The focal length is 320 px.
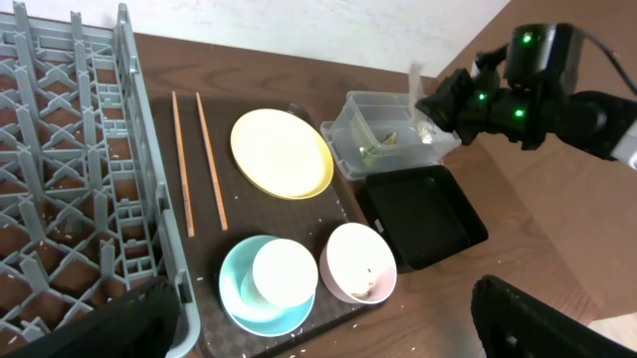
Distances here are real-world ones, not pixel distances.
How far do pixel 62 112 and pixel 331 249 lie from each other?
1.324 feet

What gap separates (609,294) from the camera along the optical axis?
77.6 cm

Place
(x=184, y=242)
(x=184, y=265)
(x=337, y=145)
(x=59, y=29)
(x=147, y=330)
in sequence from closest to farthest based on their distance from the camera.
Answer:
1. (x=147, y=330)
2. (x=184, y=265)
3. (x=184, y=242)
4. (x=59, y=29)
5. (x=337, y=145)

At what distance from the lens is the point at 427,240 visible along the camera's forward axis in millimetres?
624

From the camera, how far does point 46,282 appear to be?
11.68 inches

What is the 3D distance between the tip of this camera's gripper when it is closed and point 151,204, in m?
0.327

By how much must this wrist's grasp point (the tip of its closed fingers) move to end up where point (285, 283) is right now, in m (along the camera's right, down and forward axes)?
(-0.037, 0.079, 0.252)

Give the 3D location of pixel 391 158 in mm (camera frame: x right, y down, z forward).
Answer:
(136, -40, 624)

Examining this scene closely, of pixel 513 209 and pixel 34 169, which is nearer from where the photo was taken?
pixel 34 169

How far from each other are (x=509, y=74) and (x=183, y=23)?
0.534m

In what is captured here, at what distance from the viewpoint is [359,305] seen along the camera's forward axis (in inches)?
18.76

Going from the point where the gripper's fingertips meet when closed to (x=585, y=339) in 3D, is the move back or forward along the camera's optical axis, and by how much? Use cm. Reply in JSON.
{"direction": "back", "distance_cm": 3.6}

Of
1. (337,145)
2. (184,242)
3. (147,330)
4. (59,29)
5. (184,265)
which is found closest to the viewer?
(147,330)

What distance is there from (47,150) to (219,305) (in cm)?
27.0

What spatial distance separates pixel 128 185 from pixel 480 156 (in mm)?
876

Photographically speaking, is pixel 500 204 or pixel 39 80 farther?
pixel 500 204

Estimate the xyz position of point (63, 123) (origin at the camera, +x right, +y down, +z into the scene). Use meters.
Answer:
(-0.324, -0.070, 0.402)

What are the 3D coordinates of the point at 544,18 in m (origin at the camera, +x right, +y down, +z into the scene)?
(0.585, -0.422, 0.835)

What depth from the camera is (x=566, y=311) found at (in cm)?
72.4

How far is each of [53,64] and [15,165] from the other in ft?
0.568

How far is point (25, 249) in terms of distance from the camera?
0.314 meters

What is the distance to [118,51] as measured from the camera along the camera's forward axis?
454mm

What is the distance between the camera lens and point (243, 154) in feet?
1.693

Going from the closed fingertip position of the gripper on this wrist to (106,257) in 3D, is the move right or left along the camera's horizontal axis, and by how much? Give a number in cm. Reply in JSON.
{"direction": "left", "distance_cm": 19.8}

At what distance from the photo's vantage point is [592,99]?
314 millimetres

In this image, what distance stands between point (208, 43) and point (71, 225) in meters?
0.427

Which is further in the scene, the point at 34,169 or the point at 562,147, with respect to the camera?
the point at 562,147
